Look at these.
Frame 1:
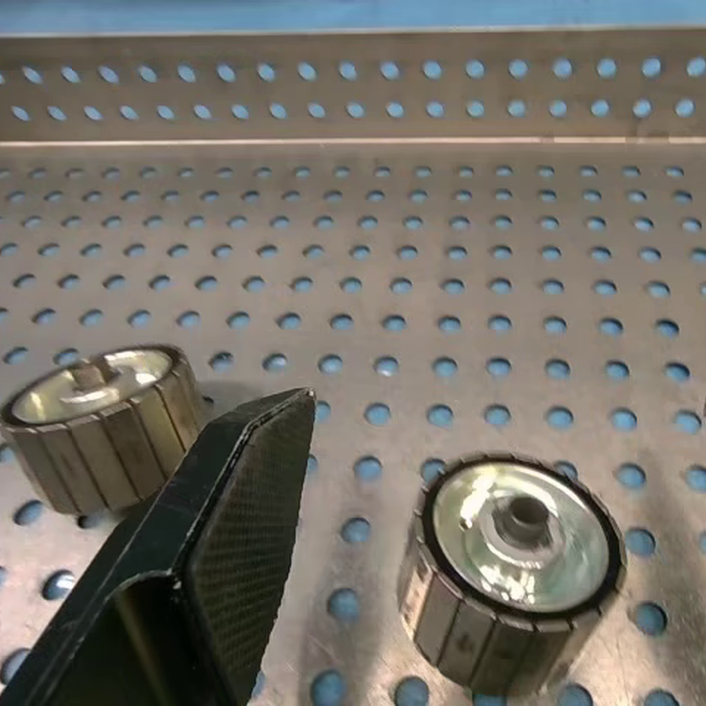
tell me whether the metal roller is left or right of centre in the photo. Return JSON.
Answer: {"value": "right"}
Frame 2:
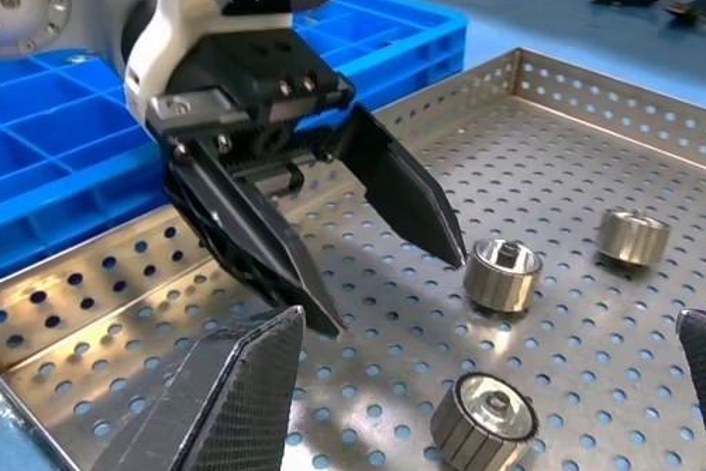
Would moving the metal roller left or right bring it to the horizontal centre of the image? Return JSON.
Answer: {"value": "left"}
